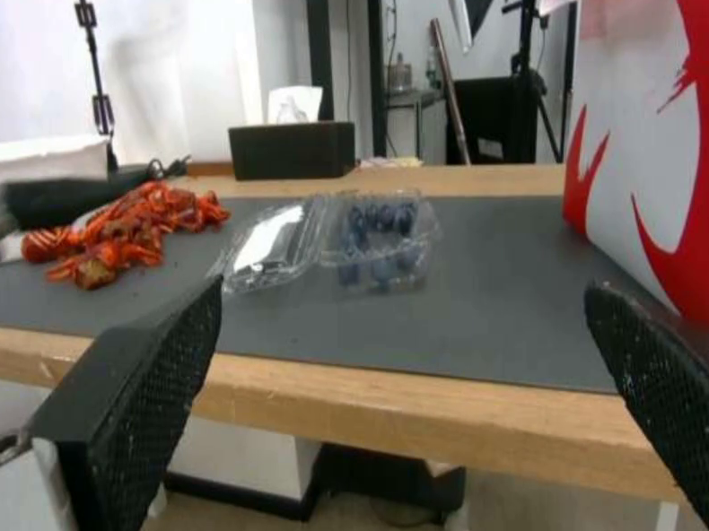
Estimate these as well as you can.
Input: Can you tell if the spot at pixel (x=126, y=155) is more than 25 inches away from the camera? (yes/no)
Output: Yes.
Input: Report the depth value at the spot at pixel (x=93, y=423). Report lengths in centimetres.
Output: 7.1 centimetres.
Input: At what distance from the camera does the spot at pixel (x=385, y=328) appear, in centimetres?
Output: 30.4 centimetres.
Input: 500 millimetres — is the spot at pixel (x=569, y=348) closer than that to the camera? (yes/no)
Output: Yes.
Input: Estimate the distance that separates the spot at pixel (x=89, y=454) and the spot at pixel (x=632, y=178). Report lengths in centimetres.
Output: 34.5 centimetres.
